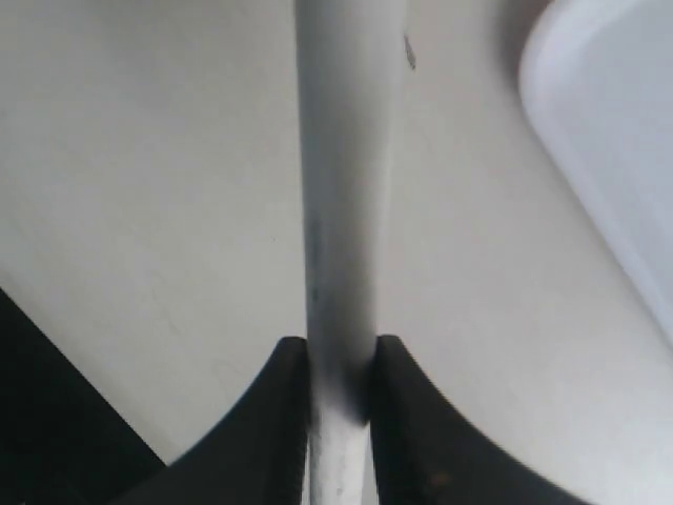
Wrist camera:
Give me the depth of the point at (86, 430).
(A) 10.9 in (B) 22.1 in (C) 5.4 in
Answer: A
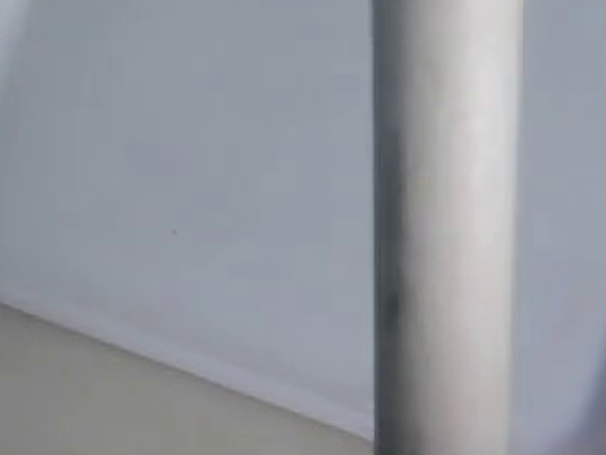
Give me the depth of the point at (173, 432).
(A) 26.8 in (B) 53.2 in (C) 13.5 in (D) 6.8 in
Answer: C
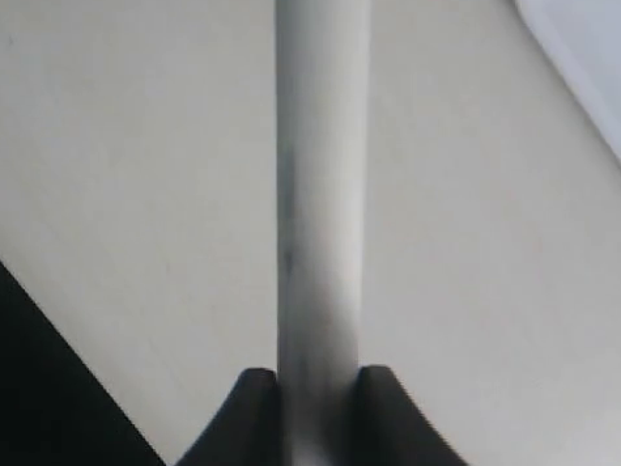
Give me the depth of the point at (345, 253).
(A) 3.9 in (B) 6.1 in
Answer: A
